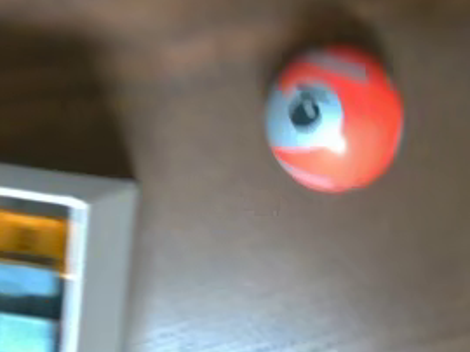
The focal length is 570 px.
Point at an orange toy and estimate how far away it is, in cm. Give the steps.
Position in the image: (335, 105)
Edge pixels: (335, 47), (335, 190)
Size in the image = 190 − 47 = 143 px
Physical size ≈ 5.7 cm
Distance from the camera = focal length × physical size ÷ size in the image = 570 × 5.7 ÷ 143 = 22.7 cm
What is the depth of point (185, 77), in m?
0.265
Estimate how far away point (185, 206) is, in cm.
27.6
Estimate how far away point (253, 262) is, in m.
0.283
